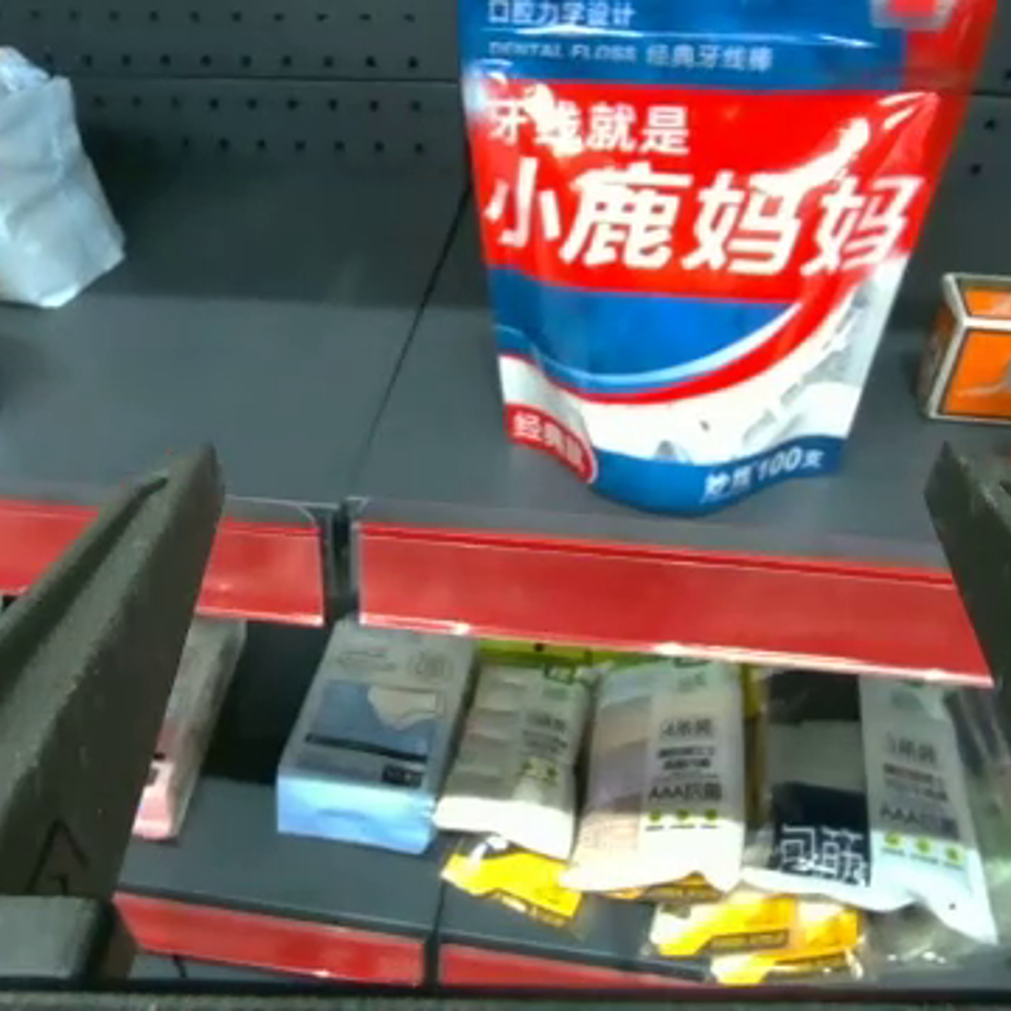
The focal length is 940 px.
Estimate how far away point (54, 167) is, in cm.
43.9
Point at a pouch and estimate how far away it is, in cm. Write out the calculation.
Location: (697, 240)
Edge pixels: (484, 256), (911, 256)
Size in pixels = 911 - 484 = 427 px
Actual size ≈ 13.6 cm
Distance from the camera = focal length · actual size / size in pixels = 940 · 13.6 / 427 = 29.9 cm
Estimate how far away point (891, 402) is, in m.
0.375
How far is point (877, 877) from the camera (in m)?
0.551
